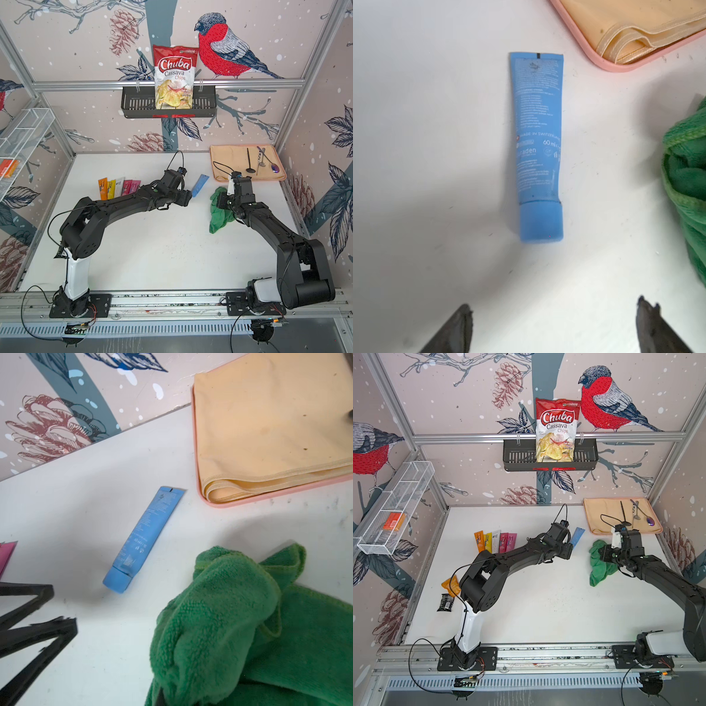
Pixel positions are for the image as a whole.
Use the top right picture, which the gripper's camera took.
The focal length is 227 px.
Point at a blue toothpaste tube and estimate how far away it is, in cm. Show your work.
Position in the image: (538, 142)
Edge pixels: (516, 147), (560, 147)
Span in pixels = 560 - 516 = 44 px
True span ≈ 3.1 cm
Depth = focal length × true span / span in pixels = 227 × 3.1 / 44 = 16.0 cm
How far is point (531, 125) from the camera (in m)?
0.161
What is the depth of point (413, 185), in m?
0.156
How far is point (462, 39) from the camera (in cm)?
19.2
